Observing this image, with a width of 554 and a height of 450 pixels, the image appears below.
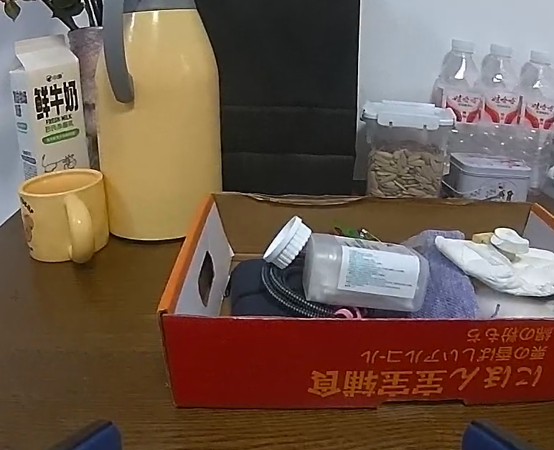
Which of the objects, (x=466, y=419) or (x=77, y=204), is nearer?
(x=466, y=419)

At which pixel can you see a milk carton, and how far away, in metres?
[46, 108], 0.599 metres

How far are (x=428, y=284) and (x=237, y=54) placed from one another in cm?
40.7

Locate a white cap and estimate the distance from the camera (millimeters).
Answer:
[287,243], 387 millimeters

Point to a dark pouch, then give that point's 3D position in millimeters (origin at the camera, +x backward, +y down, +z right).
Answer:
(254,291), at (-403, 50, -17)

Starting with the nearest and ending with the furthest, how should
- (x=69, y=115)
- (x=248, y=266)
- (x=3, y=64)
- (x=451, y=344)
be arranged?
(x=451, y=344), (x=248, y=266), (x=69, y=115), (x=3, y=64)

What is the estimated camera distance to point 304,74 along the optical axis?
0.65 meters

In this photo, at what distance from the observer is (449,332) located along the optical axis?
29.5 cm

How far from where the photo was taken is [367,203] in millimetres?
506

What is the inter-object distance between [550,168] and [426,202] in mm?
404

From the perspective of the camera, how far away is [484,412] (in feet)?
1.03

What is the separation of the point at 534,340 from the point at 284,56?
0.47 meters

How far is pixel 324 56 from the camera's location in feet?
2.11

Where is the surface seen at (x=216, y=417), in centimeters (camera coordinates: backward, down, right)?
(-31.6, 11.9, -3.8)

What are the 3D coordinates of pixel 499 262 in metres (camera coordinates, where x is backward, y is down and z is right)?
(-0.353, 0.024, 0.156)

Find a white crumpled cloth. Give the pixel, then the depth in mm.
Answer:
(509, 266), 351 mm

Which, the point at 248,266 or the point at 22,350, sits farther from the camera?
the point at 248,266

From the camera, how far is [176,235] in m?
0.58

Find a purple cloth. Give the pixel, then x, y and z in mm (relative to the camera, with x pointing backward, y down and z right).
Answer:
(448, 284), at (-368, 41, 122)

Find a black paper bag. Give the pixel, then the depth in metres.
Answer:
(290,72), 0.654 metres

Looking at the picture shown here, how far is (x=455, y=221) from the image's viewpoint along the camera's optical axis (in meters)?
0.51

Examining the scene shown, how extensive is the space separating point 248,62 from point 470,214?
332 mm

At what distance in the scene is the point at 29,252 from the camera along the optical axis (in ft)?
1.83
